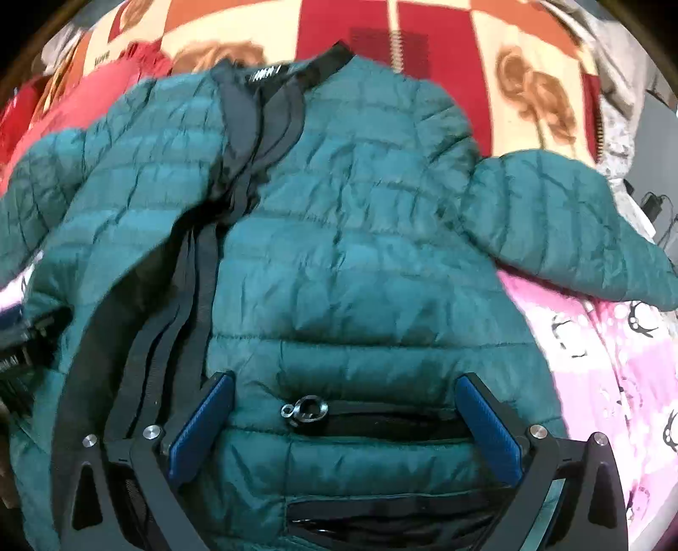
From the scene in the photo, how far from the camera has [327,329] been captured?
11.7cm

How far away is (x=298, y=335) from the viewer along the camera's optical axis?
11.4cm

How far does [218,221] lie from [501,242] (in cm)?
22.1

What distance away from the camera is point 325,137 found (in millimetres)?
207

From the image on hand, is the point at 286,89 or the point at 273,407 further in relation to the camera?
the point at 286,89

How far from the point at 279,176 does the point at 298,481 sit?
0.199 m

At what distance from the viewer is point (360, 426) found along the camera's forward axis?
92 millimetres

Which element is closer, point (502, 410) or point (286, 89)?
point (502, 410)

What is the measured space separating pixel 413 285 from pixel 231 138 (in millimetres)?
200

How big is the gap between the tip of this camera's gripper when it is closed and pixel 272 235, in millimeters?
92

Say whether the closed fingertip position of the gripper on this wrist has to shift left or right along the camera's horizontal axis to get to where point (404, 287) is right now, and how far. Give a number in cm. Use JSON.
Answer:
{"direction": "right", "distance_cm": 3.4}

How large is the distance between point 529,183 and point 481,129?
0.143 metres

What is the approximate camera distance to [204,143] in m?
0.190

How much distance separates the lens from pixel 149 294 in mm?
116

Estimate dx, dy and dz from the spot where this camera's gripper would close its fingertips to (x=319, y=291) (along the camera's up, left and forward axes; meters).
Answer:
(0.040, 0.012, 0.001)

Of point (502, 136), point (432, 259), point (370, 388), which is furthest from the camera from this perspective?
point (502, 136)

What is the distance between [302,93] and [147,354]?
0.257m

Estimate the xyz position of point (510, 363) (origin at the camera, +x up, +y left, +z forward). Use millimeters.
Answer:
(-35, -93, 119)

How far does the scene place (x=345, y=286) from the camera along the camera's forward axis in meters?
0.136

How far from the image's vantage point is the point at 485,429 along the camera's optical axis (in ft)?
0.248

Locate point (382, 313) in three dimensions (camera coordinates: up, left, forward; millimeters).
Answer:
(-7, -20, 128)

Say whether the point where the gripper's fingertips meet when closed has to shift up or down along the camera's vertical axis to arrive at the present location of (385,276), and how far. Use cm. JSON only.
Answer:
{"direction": "up", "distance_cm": 4.9}

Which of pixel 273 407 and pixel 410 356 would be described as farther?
pixel 410 356

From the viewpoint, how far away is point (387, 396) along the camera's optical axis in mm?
102

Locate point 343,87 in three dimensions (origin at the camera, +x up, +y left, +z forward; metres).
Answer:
(0.225, -0.001, 0.210)

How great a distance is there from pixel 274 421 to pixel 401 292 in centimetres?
9.1

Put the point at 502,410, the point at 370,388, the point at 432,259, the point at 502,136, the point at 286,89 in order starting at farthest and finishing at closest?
1. the point at 502,136
2. the point at 286,89
3. the point at 432,259
4. the point at 370,388
5. the point at 502,410
